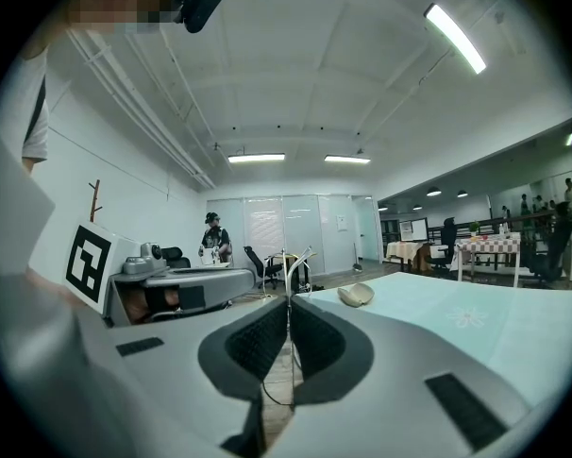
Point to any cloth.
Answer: x=357, y=294
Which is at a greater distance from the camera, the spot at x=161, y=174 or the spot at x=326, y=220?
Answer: The spot at x=326, y=220.
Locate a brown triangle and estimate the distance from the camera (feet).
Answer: Can't see any brown triangle.
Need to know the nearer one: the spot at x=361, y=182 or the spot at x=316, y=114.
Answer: The spot at x=316, y=114.
